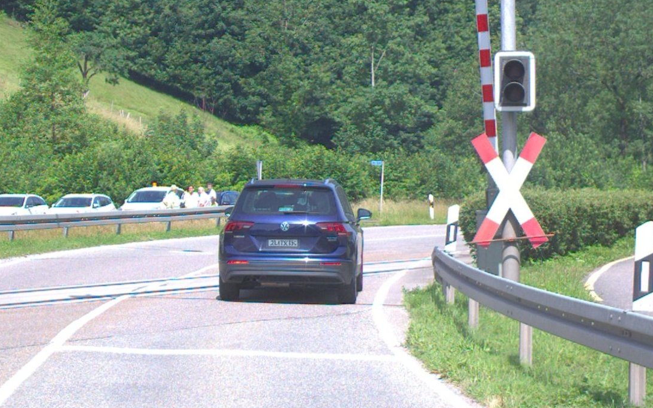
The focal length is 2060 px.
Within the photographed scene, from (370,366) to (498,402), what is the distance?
3.48 m

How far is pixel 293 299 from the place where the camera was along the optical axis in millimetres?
27718

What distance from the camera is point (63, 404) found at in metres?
14.3

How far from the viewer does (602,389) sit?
46.9 feet

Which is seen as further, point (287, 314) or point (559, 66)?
point (287, 314)

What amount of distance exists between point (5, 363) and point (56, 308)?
23.9 feet

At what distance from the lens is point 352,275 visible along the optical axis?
25.9 metres

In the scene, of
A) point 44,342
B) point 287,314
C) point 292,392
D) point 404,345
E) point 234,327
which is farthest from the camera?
point 287,314

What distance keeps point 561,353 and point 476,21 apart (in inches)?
279

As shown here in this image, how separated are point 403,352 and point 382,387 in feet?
12.5

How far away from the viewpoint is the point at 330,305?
26.6m

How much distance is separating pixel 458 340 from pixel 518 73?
11.7 ft

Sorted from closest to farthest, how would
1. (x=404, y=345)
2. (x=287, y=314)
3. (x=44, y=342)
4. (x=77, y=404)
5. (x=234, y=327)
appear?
(x=77, y=404), (x=44, y=342), (x=404, y=345), (x=234, y=327), (x=287, y=314)

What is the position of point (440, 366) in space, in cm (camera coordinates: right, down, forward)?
(100, 144, 1830)

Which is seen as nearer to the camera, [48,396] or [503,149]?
[48,396]

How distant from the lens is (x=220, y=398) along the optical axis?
1502 centimetres

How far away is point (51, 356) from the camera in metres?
18.3

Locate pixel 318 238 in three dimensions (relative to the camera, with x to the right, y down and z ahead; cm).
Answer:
(-10, 43, 2588)

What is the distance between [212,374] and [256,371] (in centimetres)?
53

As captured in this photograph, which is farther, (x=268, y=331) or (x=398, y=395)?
(x=268, y=331)

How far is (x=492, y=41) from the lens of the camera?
23.2m

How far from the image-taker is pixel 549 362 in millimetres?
17014

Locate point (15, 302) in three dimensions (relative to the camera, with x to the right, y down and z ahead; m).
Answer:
(-3.90, 1.22, 25.68)
